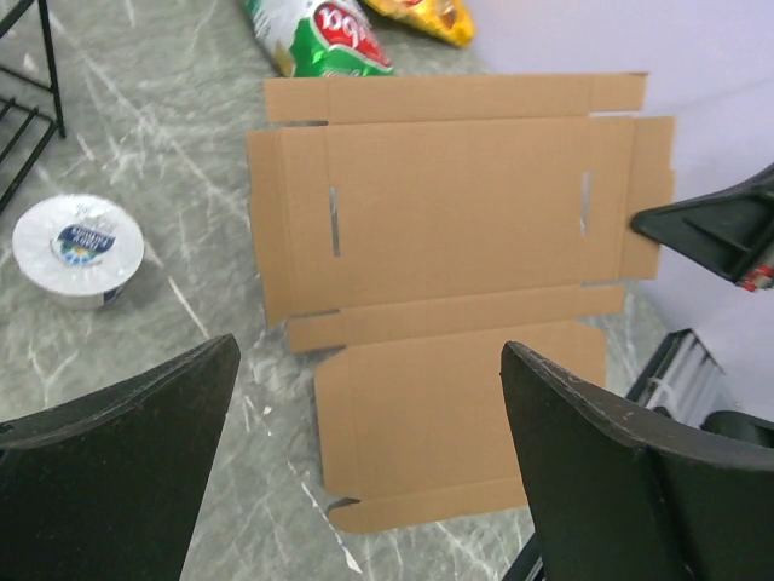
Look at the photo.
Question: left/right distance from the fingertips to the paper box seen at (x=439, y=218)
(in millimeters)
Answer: 42 millimeters right.

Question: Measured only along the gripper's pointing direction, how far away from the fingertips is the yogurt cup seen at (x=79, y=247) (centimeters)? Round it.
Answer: Approx. 14 centimeters.

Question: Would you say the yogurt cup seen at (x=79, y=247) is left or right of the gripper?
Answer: Left.

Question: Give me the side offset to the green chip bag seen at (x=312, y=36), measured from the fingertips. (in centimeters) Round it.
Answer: 7 centimeters left.

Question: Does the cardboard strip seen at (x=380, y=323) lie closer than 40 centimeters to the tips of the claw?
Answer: Yes.

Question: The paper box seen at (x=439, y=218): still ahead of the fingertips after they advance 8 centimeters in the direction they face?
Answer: Yes.

